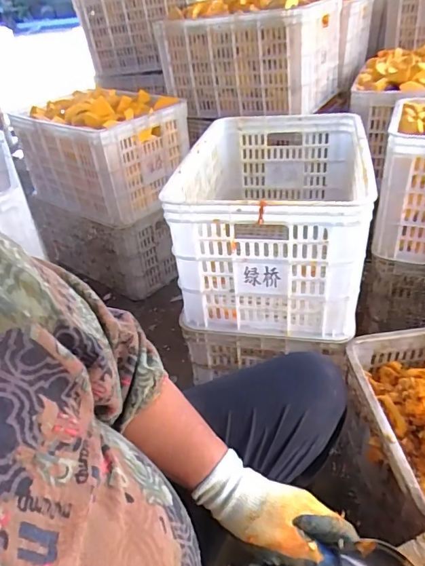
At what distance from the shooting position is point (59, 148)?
1.216 m

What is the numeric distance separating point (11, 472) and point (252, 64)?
4.086 feet

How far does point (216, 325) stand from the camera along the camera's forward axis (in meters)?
0.861

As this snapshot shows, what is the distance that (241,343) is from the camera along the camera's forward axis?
0.869 meters

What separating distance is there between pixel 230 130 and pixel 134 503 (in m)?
0.988

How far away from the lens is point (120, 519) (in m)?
0.233

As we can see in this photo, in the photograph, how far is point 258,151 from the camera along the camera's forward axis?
1.119m

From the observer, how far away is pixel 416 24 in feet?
4.845

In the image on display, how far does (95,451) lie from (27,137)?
4.196 ft

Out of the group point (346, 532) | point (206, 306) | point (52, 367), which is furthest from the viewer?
point (206, 306)

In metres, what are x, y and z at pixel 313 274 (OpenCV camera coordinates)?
(0.176, -0.015, 0.745)

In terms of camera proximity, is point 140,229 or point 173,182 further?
point 140,229

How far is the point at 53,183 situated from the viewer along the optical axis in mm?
1397

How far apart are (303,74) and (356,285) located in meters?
0.658

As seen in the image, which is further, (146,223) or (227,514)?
(146,223)

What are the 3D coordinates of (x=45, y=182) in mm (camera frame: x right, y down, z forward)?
(-558, -336, 1420)

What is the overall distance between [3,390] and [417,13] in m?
1.766

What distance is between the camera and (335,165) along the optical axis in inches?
43.09

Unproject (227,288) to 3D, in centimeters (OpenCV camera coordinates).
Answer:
(2.8, 1.1, 80.4)

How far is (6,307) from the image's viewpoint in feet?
0.665

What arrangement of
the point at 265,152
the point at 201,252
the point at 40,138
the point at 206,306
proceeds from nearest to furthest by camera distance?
the point at 201,252 < the point at 206,306 < the point at 265,152 < the point at 40,138

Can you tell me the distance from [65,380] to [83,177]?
1.099 meters

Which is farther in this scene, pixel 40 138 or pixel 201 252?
pixel 40 138
